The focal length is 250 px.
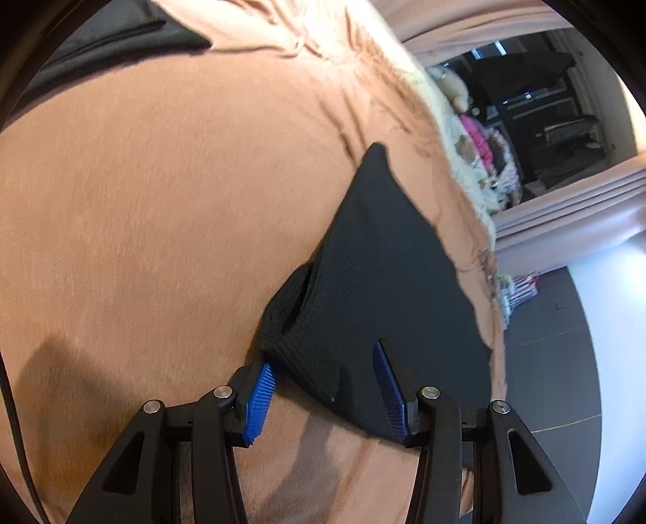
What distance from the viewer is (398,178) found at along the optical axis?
1.253 feet

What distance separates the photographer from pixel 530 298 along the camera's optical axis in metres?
1.48

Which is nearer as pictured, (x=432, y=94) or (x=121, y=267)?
(x=121, y=267)

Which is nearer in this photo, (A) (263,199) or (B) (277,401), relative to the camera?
(B) (277,401)

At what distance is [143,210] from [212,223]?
38mm

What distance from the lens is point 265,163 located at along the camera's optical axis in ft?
0.52

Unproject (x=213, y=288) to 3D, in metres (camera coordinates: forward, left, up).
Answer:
(0.109, 0.053, -0.007)

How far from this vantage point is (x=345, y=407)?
144mm

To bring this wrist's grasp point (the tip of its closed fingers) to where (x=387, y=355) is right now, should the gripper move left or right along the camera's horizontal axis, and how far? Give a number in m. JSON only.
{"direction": "right", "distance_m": 0.026}

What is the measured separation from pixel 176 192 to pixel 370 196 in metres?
0.20

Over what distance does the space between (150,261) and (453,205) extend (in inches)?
33.07

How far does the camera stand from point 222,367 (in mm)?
100

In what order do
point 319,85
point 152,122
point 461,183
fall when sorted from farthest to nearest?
point 461,183 > point 319,85 > point 152,122

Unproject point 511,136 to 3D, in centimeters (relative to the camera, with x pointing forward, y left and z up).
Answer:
(156.3, -176.2, 131.3)

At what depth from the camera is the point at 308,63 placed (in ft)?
0.99

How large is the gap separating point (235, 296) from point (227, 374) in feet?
0.13

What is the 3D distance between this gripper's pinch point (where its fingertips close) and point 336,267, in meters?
0.06

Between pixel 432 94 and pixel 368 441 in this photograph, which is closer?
pixel 368 441

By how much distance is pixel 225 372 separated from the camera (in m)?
0.10

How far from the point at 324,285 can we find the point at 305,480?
12.6cm

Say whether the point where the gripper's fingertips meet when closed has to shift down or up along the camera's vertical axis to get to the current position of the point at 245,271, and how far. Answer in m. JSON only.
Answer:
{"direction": "up", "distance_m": 0.037}

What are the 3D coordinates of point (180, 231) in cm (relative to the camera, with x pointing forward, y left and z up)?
(10.3, 6.9, 2.1)

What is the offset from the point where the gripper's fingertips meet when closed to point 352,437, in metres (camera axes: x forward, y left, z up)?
(0.019, -0.020, -0.081)

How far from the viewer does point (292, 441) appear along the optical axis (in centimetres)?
11.7

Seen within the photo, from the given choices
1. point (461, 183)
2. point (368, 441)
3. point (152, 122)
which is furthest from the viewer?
point (461, 183)

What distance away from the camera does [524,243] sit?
1373 mm

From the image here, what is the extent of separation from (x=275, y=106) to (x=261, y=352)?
21.0cm
